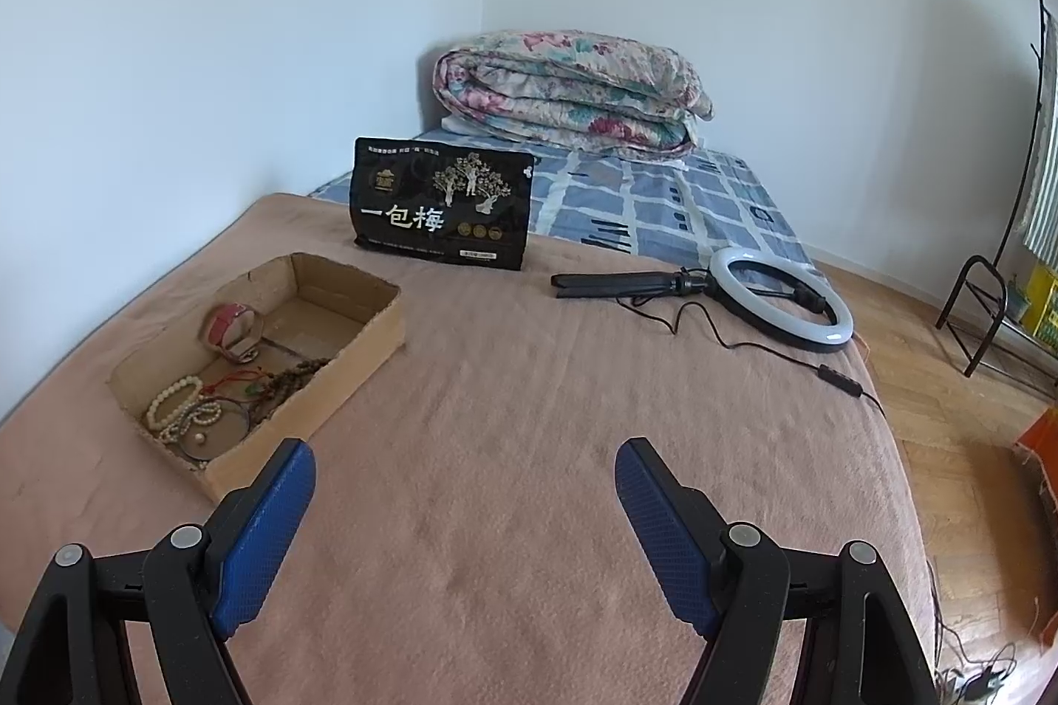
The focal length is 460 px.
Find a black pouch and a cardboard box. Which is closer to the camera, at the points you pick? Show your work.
Black pouch: at (422, 198), depth ≈ 55.9 cm
Cardboard box: at (324, 308), depth ≈ 49.1 cm
Depths: 49.1 < 55.9
Closer to the camera: cardboard box
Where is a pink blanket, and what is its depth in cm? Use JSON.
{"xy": [464, 618], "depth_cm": 24.2}
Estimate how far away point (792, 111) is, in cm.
116.7
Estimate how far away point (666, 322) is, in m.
0.491
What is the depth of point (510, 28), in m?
1.376
